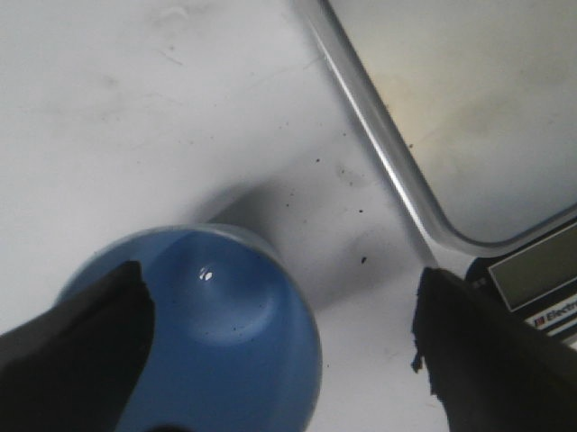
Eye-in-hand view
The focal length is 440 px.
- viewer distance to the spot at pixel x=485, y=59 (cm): 16.0
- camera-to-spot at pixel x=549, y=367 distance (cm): 6.9
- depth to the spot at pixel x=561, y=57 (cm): 16.0
